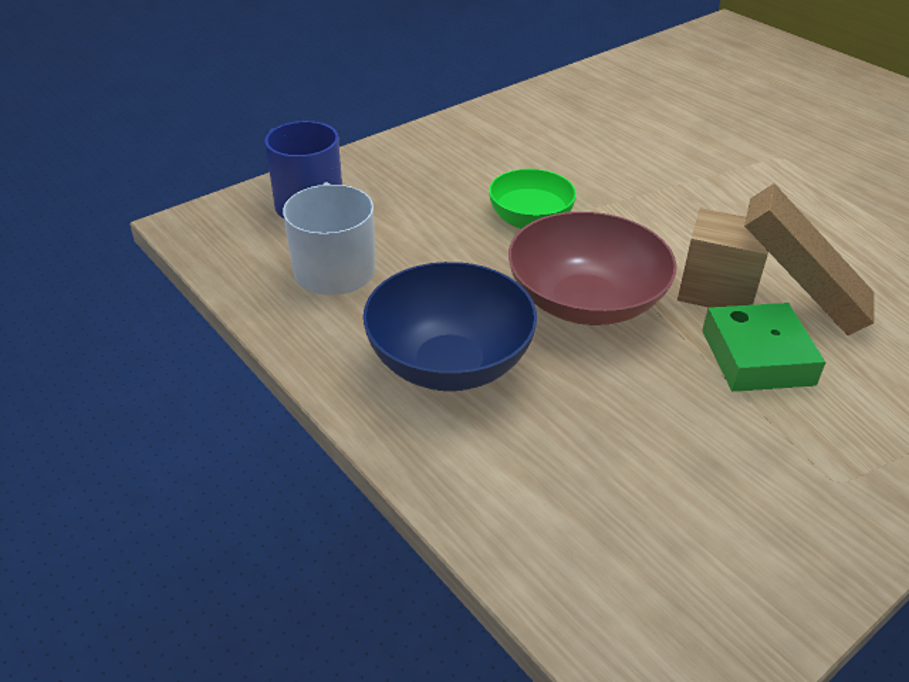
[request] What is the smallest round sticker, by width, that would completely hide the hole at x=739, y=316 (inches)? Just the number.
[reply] 0.7
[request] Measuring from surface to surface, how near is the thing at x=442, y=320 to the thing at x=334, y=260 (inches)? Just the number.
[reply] 2.6
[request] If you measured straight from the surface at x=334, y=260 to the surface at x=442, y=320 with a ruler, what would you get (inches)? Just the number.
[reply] 5.1
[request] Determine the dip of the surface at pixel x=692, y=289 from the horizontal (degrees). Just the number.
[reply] 90
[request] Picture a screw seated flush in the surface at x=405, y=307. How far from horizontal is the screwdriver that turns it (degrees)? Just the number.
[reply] 36
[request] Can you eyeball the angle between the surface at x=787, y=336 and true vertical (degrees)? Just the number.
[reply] 89
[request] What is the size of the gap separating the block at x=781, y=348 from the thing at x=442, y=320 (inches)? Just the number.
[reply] 7.2
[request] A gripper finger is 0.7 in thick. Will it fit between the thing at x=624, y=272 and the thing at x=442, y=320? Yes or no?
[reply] No.
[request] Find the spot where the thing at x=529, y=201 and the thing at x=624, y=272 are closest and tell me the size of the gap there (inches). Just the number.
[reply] 1.5
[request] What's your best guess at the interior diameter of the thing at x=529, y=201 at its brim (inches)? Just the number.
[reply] 3.9
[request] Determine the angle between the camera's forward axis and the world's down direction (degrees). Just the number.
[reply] 49
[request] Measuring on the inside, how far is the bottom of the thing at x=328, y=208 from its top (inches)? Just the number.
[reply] 2.9
